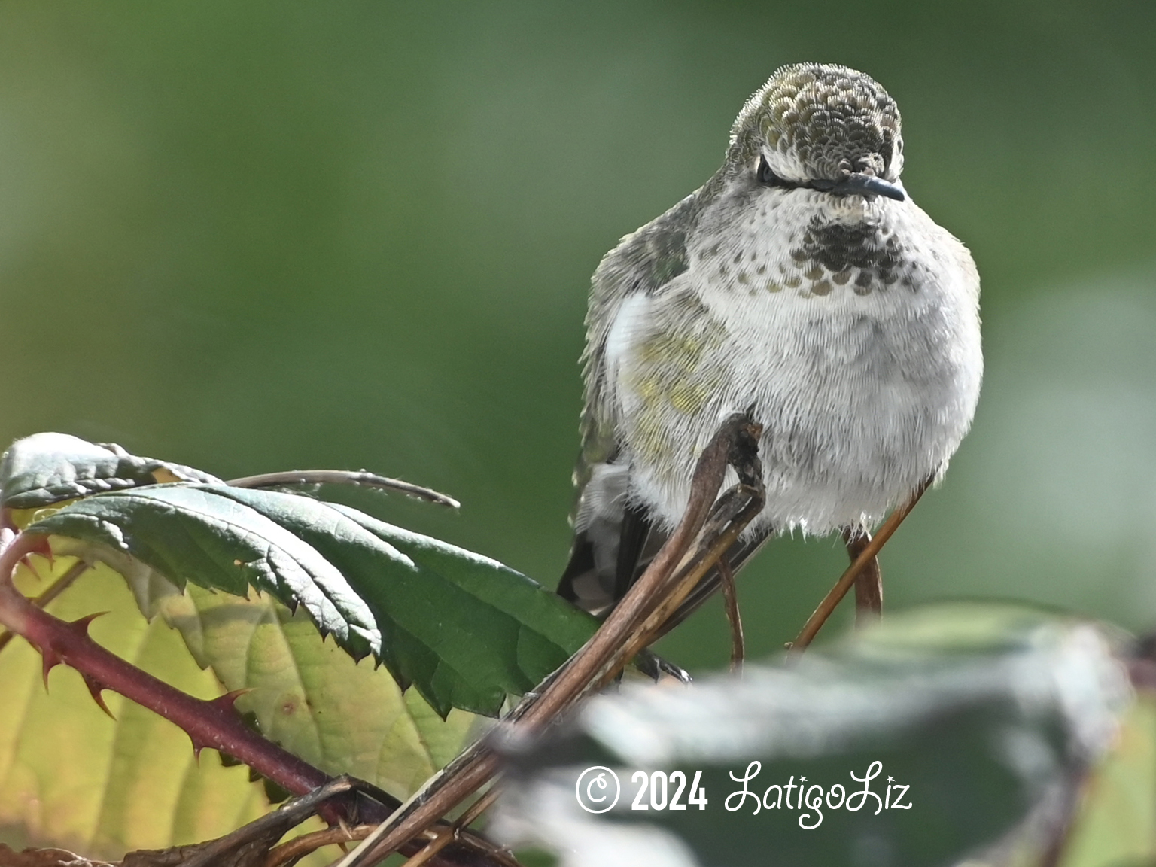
What's the camera's distance to the perched bird on branch?

0.254 m

Quick one: depth of the yellowing leaf at x=316, y=690?

0.197 m

I need the actual distance from the perched bird on branch at x=777, y=336 to point x=92, y=711, not the on-screen one.

0.095 m

Work out which of point x=73, y=586 and point x=872, y=737 is closer to the camera.

point x=872, y=737

Distance from camera: which is greater, point x=828, y=245 or point x=92, y=711?

point x=828, y=245

